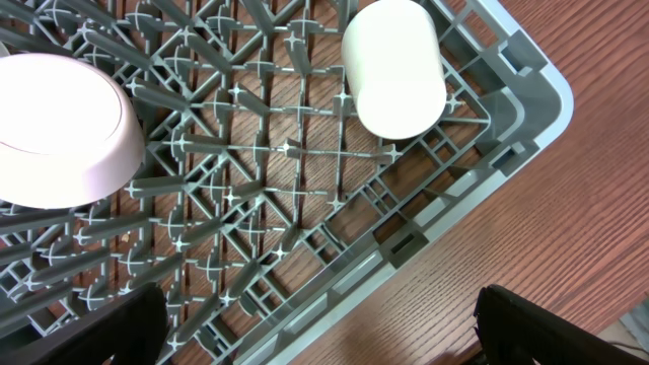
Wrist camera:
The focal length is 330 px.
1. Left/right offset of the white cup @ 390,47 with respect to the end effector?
Right: 4.3 cm.
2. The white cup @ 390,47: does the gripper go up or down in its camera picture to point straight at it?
Up.
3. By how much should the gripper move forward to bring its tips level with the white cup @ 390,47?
Approx. 15.5 cm.
